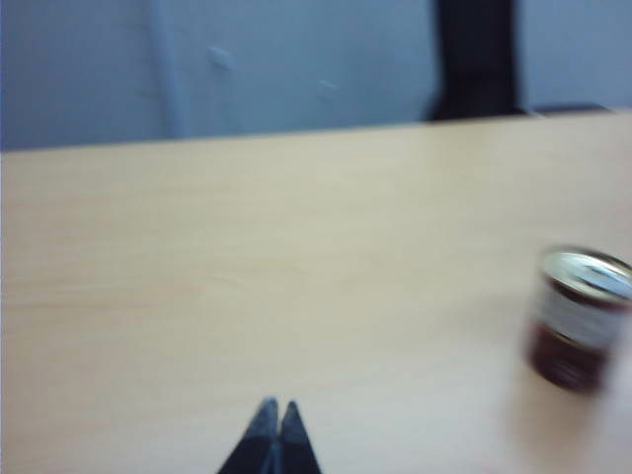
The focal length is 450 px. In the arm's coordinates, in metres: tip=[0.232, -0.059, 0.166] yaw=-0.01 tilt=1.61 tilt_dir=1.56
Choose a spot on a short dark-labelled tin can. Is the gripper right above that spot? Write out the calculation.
Short dark-labelled tin can: pixel (585, 295)
Where the gripper would land: below the image
Offset right in the image ≈ 0.158 m
Offset up in the image ≈ 0.151 m
Image right, in the arm's axes = (cos(yaw), sin(yaw)) = (cos(-0.01), sin(-0.01)) = (1.000, -0.010)
Image up, in the arm's axes = (-sin(yaw), cos(yaw)) = (0.010, 1.000)
Move = offset right × image right + offset up × image up = 0.158 × (1.000, -0.010) + 0.151 × (0.010, 1.000) = (0.160, 0.149) m
Target = tip + move = (0.232, -0.059) + (0.160, 0.149) = (0.392, 0.090) m
Length of the move = √(0.160² + 0.149²) = 0.219 m
Lined up (within 0.02 m)? 0.219 ≥ 0.02, so no
